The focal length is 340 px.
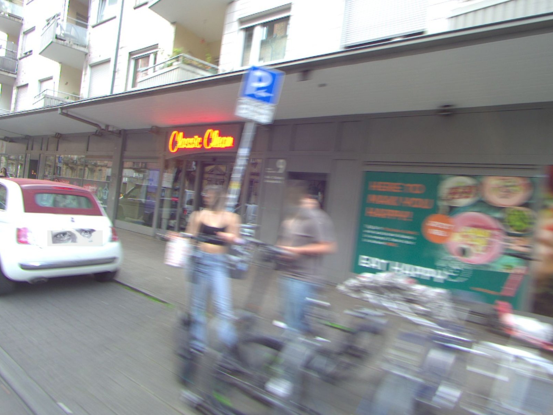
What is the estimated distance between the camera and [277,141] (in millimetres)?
8122

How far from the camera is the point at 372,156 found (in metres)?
6.62

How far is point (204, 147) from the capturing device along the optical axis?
9.47 m

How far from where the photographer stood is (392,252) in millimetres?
6238

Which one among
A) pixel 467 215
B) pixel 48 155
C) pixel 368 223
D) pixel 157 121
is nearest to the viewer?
pixel 467 215

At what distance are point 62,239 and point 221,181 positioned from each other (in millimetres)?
11403

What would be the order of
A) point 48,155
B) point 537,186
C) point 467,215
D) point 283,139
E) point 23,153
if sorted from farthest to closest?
point 23,153 > point 48,155 > point 283,139 > point 467,215 > point 537,186

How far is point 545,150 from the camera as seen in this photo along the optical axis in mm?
5027

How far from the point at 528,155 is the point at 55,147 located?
17.5 meters

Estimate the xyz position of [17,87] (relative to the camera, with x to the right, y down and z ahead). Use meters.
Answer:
(-13.43, -5.98, 18.14)

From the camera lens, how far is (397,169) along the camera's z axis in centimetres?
629

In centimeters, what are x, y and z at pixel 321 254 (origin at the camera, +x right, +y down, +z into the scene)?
(38, 37, 283)

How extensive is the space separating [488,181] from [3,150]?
2391 cm

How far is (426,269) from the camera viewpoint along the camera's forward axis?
5881 mm

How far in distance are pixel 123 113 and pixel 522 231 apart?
10.0 m

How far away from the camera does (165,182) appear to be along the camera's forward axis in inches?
425

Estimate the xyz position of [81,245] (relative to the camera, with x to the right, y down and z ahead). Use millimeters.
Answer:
(-2749, 524, 4863)

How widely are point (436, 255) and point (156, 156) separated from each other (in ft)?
28.4

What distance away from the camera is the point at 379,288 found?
5.82m

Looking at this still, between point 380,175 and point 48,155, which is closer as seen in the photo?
point 380,175

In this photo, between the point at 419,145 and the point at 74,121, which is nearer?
the point at 419,145

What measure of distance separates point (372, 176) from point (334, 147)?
3.40 ft

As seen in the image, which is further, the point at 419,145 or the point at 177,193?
the point at 177,193
